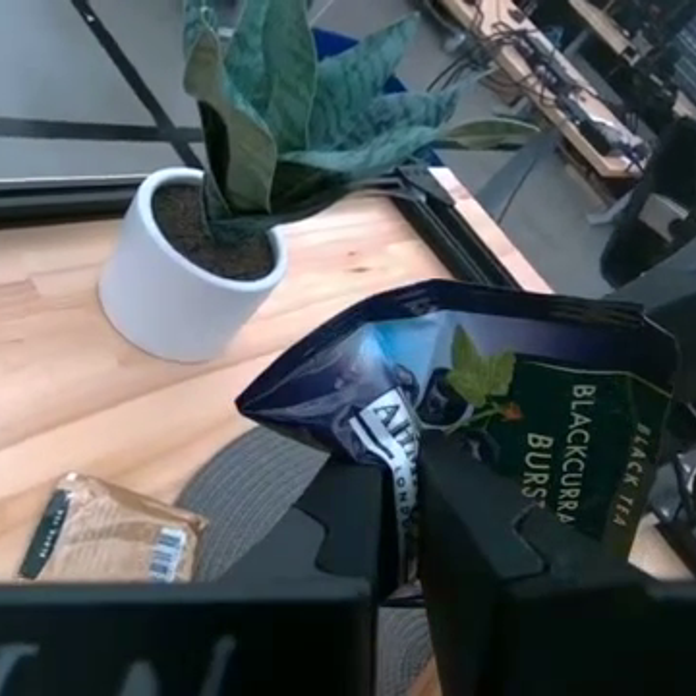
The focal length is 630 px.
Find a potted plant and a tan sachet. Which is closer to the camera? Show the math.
Potted plant: pixel (186, 229), depth: about 34.9 cm
Tan sachet: pixel (113, 534), depth: about 29.1 cm
Comparison: 29.1 < 34.9
Closer to the camera: tan sachet
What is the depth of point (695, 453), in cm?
60.1
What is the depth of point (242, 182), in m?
0.303
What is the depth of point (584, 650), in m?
0.045
